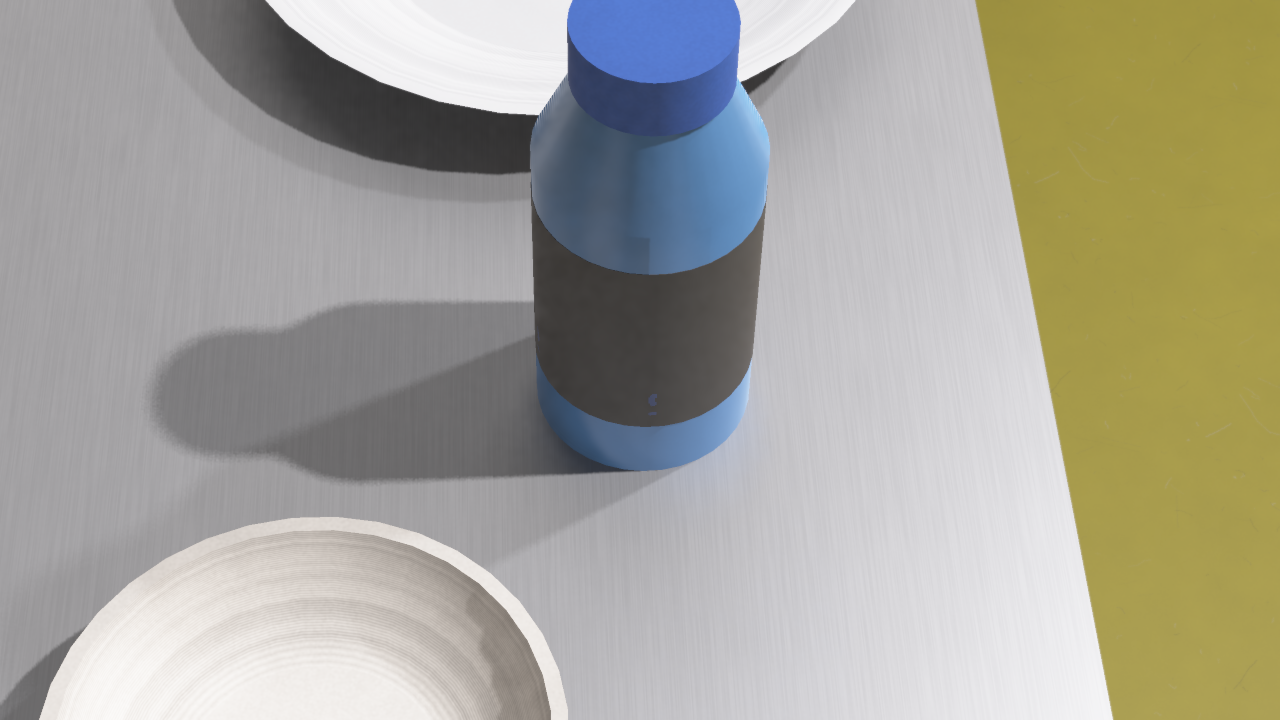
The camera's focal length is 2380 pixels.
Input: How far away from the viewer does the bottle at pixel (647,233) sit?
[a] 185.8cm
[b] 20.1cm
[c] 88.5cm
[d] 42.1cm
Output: d
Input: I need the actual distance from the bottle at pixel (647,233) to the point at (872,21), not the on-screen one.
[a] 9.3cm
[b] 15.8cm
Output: b
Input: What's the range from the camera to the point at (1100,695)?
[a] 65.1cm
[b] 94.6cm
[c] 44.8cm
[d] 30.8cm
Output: c
